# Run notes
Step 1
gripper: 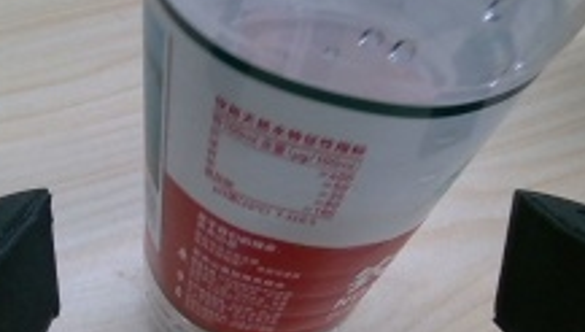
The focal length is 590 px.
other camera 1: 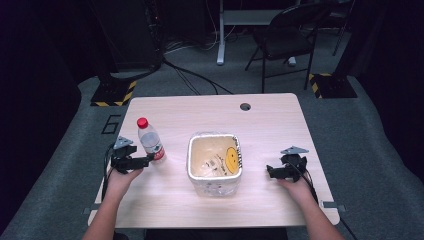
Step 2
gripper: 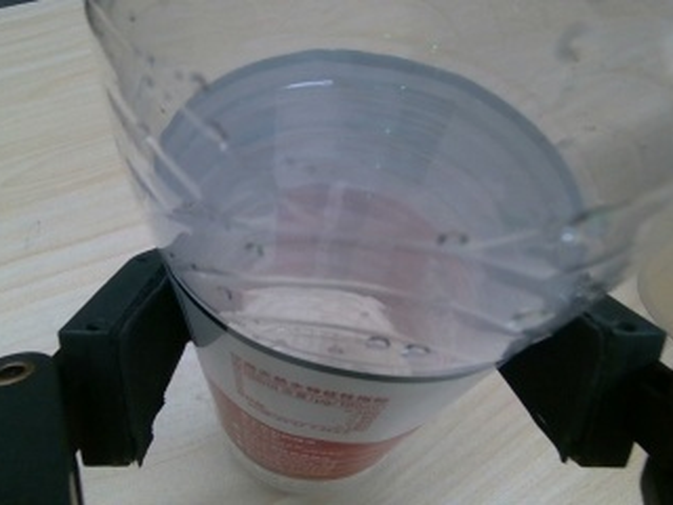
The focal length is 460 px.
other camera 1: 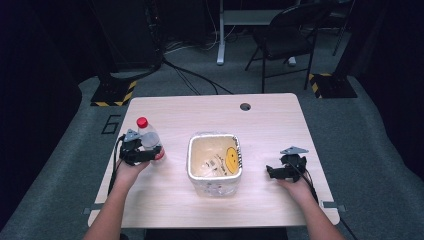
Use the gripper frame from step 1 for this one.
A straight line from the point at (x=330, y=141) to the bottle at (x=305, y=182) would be 1.0cm long.
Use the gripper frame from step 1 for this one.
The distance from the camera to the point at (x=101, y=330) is 17.5cm.
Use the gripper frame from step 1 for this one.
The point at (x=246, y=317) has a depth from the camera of 13.1cm.
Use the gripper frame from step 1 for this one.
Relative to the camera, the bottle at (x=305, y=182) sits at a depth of 9.0cm.
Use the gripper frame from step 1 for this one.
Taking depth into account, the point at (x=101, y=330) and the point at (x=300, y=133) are 12.4cm apart.
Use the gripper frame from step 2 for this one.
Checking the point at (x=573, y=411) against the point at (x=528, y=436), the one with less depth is the point at (x=573, y=411).
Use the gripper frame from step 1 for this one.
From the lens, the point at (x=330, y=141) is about 8.3cm away.
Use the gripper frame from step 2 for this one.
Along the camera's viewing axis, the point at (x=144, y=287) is 7.8cm out.
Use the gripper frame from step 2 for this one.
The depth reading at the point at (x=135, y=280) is 8.0cm.
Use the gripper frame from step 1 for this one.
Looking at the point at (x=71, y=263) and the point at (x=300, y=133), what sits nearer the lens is the point at (x=300, y=133).
